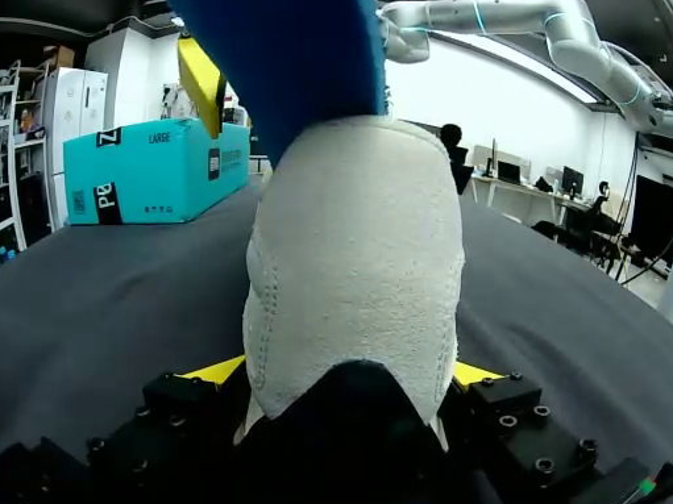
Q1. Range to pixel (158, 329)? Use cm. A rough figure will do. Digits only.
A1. 15

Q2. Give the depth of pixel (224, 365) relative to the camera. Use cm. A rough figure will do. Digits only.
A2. 9

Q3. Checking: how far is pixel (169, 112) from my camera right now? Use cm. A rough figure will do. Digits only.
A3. 271

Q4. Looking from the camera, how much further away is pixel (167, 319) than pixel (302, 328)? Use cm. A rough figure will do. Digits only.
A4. 11

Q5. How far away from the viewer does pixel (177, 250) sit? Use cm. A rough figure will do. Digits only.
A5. 28

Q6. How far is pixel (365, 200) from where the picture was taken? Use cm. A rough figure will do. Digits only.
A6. 6

